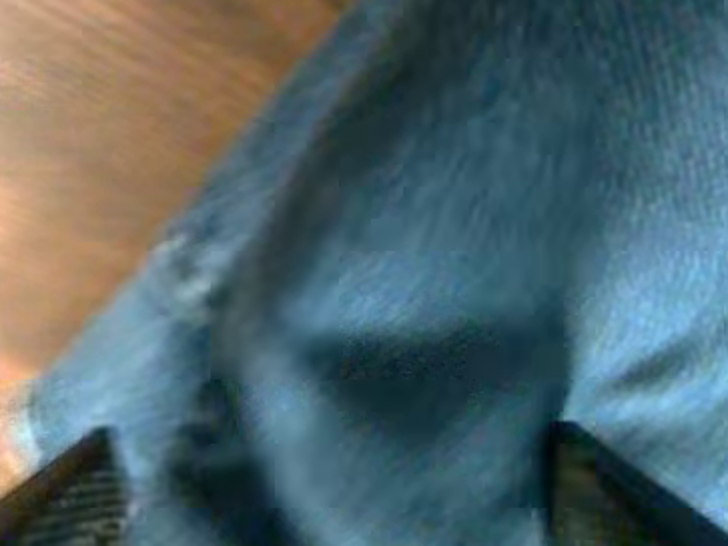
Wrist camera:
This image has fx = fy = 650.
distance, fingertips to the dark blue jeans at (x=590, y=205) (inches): 2.1
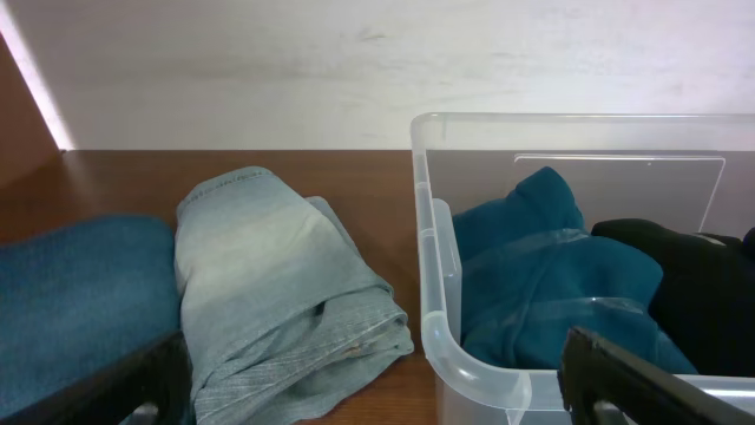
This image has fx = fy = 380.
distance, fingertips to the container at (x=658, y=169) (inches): 14.9
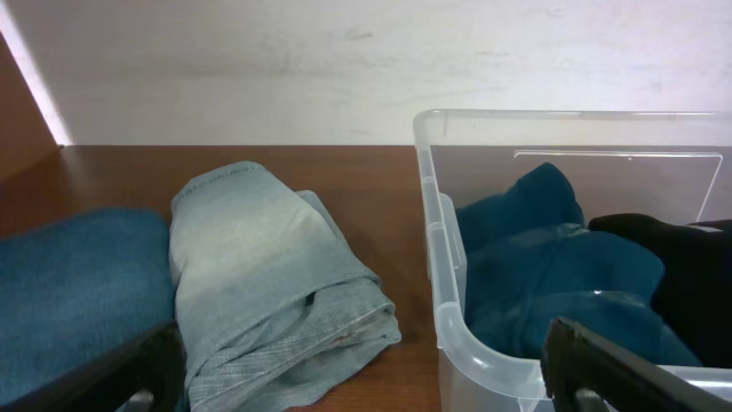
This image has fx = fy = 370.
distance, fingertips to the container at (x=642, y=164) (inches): 15.0
